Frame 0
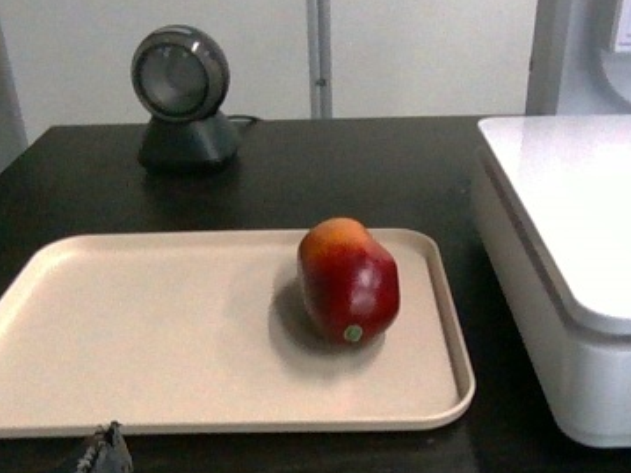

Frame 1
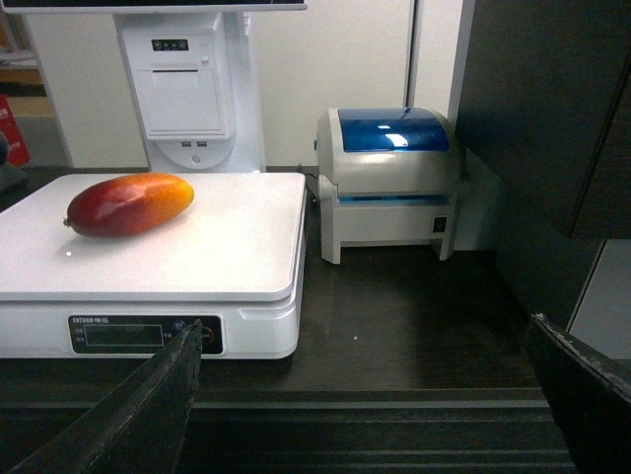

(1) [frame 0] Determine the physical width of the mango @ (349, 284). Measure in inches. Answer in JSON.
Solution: {"answer_in": 2}
